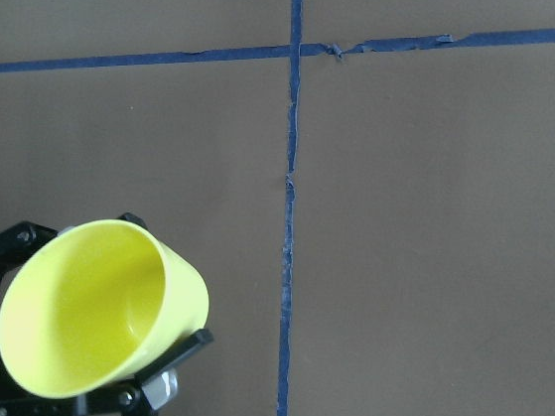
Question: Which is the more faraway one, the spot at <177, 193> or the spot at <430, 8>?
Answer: spot at <177, 193>

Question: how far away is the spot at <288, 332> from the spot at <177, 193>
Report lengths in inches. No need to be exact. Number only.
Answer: 6

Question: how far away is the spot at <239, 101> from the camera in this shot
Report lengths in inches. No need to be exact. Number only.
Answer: 16

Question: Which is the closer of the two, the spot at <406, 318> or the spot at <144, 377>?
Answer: spot at <144, 377>

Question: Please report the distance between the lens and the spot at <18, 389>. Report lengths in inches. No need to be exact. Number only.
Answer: 8

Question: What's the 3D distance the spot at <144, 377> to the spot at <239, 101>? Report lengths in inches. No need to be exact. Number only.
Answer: 10

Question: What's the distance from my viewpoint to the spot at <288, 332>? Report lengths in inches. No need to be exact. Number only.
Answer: 16

